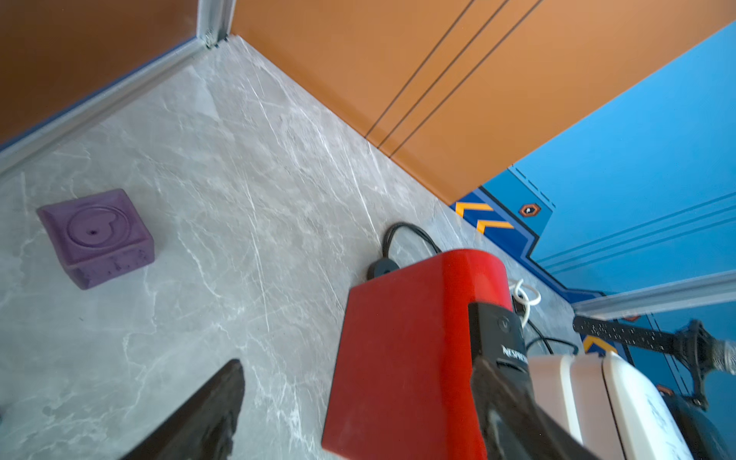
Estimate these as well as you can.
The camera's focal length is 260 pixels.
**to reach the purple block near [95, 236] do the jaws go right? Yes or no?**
No.

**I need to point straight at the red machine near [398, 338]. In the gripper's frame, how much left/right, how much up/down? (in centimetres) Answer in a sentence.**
Aligning the claw with the red machine near [398, 338] in the gripper frame takes 4.0 cm to the right and 12.8 cm down.

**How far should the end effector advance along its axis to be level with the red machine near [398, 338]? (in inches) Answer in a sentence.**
The gripper's remaining advance to be level with the red machine near [398, 338] is 4.9 in.

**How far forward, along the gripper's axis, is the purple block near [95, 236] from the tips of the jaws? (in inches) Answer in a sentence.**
For the fingertips to be even with the purple block near [95, 236], the arm must advance 4.8 in.

